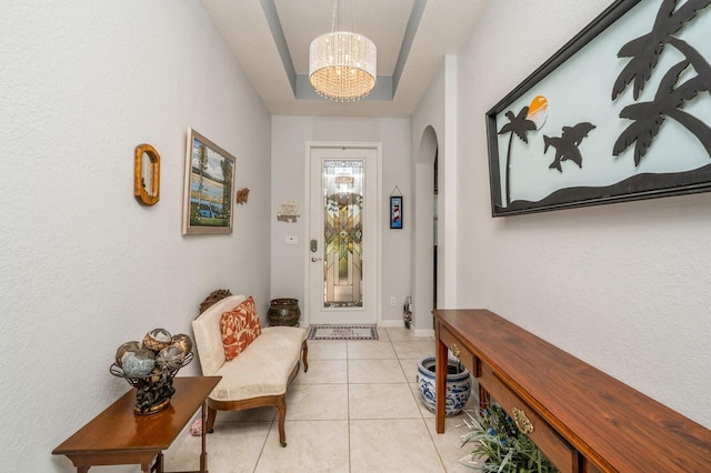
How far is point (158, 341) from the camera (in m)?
1.275
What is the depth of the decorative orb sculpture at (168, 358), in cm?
124.5
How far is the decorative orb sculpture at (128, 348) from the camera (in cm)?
120.6
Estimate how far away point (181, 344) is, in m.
1.333
